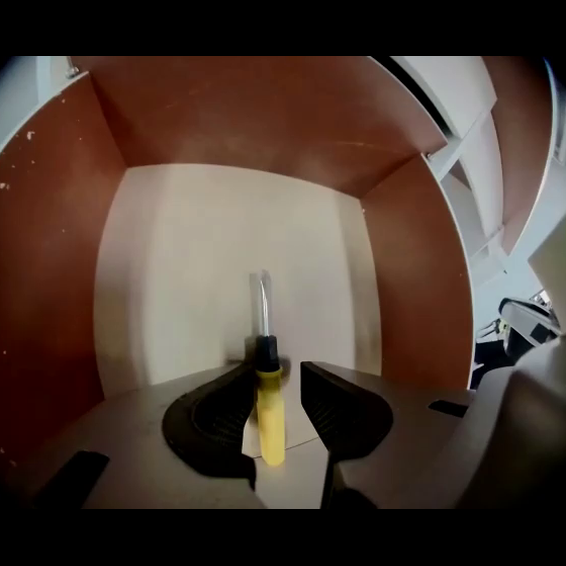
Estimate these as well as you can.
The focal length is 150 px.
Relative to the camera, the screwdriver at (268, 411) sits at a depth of 0.090 m.
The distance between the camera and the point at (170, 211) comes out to 0.105 m.
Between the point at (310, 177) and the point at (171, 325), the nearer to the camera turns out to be the point at (171, 325).
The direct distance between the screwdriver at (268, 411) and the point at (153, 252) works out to 0.147 m.
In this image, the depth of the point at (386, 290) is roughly 0.146 m.
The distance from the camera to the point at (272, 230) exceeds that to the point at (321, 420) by 0.063 m.
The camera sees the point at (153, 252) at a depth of 0.094 m.
